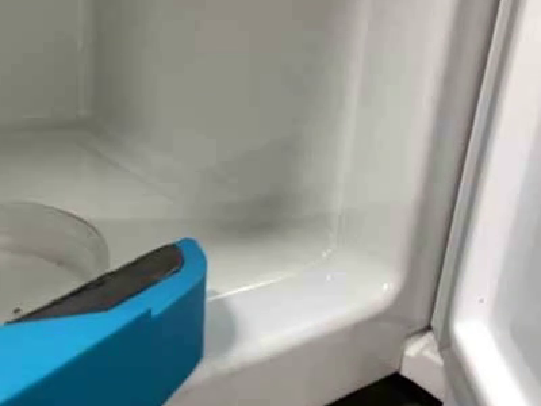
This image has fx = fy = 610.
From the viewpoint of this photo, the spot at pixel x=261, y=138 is 25.2 cm away.
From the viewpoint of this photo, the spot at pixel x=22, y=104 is 35.4 cm away.
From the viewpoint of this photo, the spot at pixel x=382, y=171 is 20.7 cm away.
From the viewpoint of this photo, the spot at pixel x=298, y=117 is 23.3 cm away.
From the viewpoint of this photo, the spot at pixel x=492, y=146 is 16.5 cm away.
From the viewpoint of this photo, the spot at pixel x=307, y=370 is 19.4 cm away.
